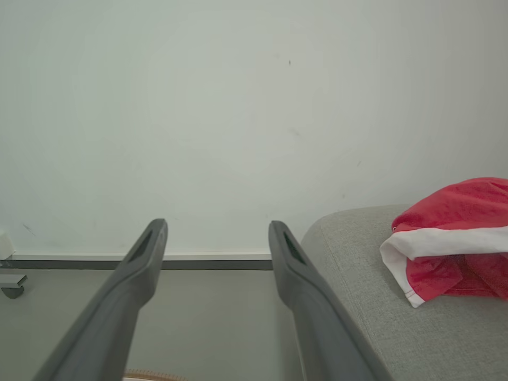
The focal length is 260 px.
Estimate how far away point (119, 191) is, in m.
0.78
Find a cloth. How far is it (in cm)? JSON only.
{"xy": [467, 247], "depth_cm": 22.0}
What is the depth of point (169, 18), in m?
0.56
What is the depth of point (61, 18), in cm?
58.4
